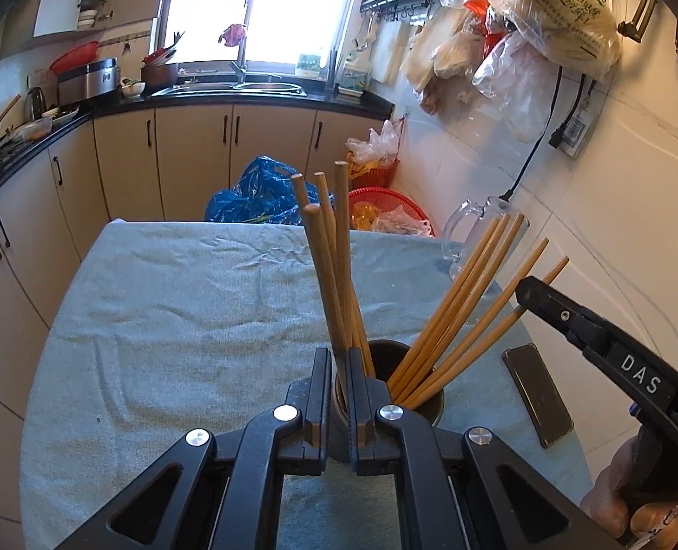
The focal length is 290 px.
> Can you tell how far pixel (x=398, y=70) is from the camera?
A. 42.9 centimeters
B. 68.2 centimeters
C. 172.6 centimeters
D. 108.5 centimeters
D
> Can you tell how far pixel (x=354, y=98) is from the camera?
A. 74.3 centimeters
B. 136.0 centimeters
B
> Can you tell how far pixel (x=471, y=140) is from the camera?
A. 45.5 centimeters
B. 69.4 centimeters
B
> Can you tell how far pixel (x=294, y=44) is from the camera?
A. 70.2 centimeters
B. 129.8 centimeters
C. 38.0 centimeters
B
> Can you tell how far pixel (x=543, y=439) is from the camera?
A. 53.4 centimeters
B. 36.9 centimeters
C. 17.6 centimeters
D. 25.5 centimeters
D
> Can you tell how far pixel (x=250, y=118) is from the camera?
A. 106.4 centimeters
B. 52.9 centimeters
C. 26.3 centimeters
A
